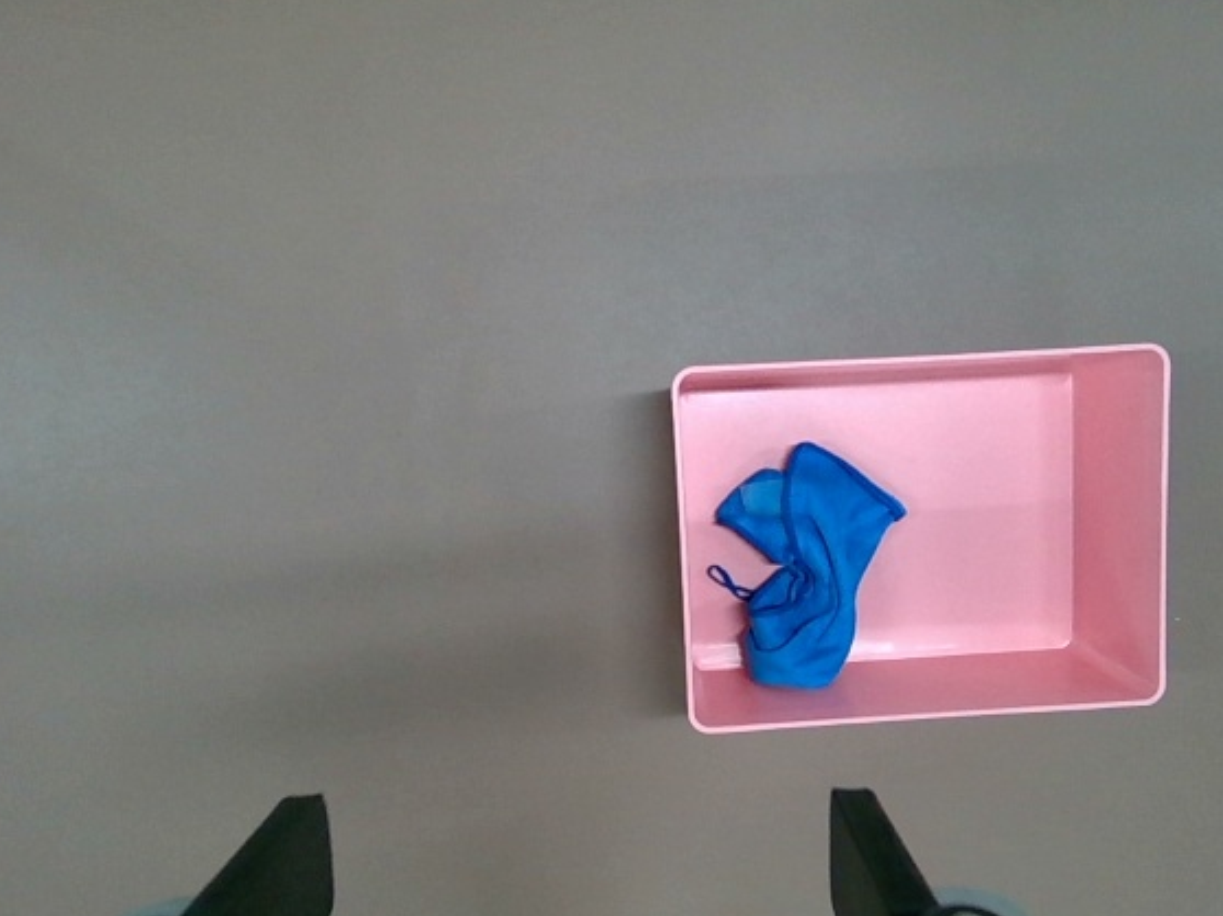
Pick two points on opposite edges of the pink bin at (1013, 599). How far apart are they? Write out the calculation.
Physical span ≈ 33.2 cm
Opposite edges: (680, 551), (1164, 527)
Apparent span = √((1164 - 680)² + (551 - 527)²) = 485 px
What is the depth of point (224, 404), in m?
0.63
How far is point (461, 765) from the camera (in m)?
0.67
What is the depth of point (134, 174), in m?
0.61
